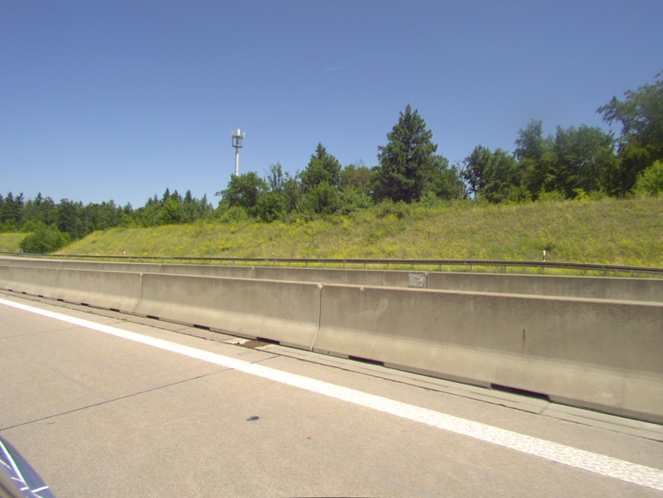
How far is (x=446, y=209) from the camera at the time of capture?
136ft

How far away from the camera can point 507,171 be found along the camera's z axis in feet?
250

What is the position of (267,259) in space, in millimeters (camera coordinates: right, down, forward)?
(-6827, 1028, 43903)

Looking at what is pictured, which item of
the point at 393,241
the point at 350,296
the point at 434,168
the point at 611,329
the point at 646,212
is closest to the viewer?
the point at 611,329

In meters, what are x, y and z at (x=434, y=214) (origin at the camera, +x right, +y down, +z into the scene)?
(9.39, -3.04, 37.60)

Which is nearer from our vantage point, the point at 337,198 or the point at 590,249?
the point at 590,249

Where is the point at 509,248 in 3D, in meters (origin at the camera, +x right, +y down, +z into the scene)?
(12.35, -0.04, 28.69)

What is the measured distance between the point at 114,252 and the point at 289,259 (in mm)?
43596

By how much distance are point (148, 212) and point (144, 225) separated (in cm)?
244

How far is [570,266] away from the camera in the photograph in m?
21.2

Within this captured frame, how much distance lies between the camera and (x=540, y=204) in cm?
3203

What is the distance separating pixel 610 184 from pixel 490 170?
19524 mm

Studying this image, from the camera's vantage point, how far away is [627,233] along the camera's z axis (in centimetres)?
2558

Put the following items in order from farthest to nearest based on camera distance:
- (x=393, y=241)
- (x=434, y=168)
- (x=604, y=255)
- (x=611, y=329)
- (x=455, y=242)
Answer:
1. (x=434, y=168)
2. (x=393, y=241)
3. (x=455, y=242)
4. (x=604, y=255)
5. (x=611, y=329)

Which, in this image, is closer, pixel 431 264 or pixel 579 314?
pixel 579 314

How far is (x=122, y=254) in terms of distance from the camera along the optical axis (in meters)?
66.9

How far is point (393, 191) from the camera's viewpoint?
73.5 metres

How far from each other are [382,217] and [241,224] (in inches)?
1063

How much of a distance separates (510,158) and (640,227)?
54302 millimetres

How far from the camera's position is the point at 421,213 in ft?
126

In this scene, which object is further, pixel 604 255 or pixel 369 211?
pixel 369 211

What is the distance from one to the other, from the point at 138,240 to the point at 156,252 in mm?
11776

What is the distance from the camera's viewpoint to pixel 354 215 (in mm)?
43621
